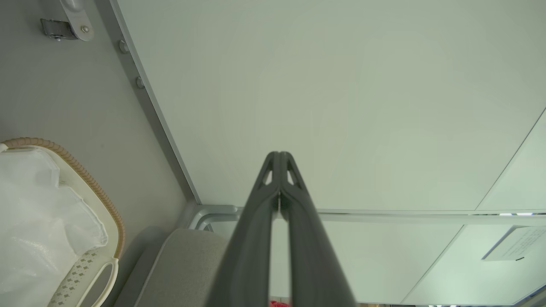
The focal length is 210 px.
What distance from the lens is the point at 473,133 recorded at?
1.885 feet

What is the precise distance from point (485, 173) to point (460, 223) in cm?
24.1

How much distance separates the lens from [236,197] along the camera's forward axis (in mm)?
852

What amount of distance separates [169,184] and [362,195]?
29.21 inches

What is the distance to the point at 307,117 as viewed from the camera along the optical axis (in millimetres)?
614

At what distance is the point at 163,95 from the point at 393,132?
0.687 metres

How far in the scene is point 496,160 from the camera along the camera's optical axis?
621mm

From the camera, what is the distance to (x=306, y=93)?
572mm

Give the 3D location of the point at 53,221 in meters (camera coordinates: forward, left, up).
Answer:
(0.362, 0.407, -0.139)

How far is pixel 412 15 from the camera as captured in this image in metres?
0.435

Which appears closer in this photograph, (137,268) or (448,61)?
(448,61)

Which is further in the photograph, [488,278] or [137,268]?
[488,278]

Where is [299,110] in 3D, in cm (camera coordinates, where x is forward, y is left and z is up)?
(60.4, -7.6, 10.7)

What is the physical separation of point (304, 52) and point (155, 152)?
600 millimetres

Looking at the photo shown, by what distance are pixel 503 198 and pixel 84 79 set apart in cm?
134.0

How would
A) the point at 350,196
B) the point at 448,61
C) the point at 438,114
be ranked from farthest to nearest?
the point at 350,196, the point at 438,114, the point at 448,61

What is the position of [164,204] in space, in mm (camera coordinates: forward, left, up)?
(775, 411, -217)

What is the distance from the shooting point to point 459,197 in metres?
0.728

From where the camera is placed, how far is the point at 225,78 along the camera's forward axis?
56.9 cm

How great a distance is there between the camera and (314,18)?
466 mm

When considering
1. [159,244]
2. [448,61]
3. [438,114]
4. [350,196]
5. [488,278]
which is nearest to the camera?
[448,61]

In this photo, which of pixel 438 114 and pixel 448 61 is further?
pixel 438 114

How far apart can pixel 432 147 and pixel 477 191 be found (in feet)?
0.980
